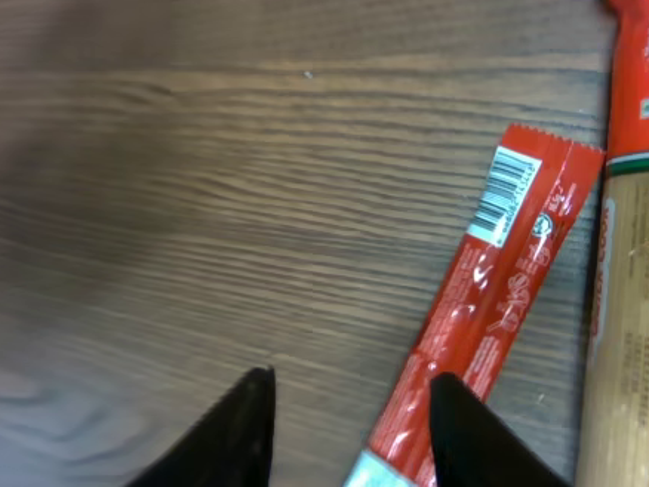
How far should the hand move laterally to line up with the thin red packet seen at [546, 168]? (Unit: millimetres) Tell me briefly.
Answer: Best guess: 63 mm right.
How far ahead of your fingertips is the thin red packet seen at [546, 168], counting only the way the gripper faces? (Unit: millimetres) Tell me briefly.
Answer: Approx. 81 mm.
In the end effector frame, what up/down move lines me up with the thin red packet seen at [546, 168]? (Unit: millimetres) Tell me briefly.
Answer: 20 mm up relative to the gripper axis.
